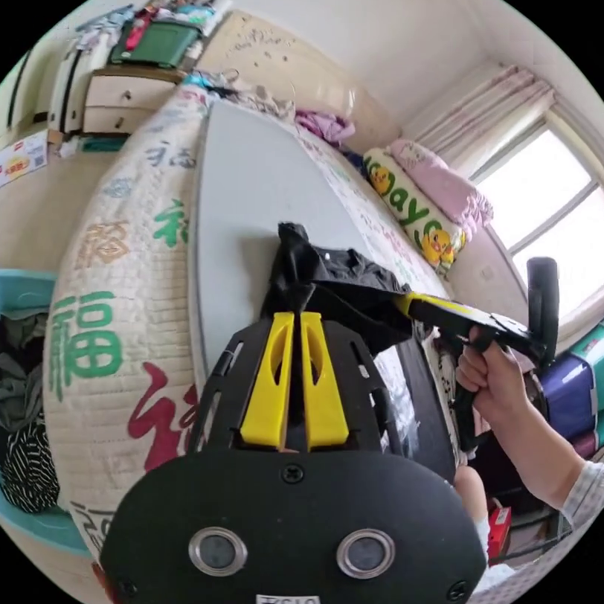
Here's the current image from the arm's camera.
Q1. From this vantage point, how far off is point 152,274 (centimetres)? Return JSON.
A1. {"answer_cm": 19.7}

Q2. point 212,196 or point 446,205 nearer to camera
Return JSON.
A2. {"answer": "point 212,196"}

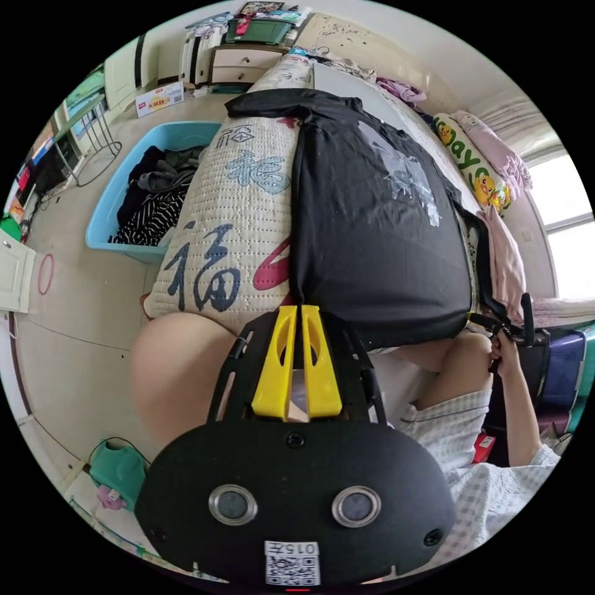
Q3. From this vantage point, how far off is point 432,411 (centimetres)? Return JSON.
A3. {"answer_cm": 27.7}

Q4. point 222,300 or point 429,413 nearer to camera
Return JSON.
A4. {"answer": "point 222,300"}

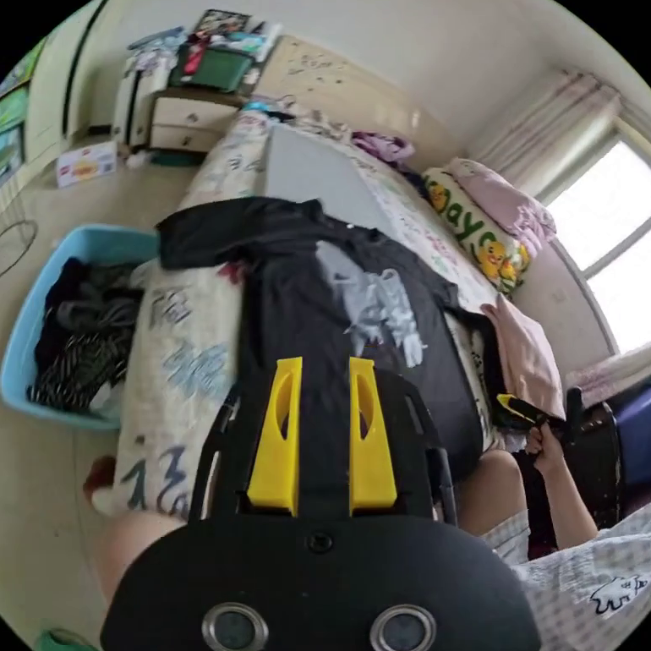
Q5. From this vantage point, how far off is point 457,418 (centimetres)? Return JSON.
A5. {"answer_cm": 42.0}

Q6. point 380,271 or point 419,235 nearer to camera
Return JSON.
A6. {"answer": "point 380,271"}

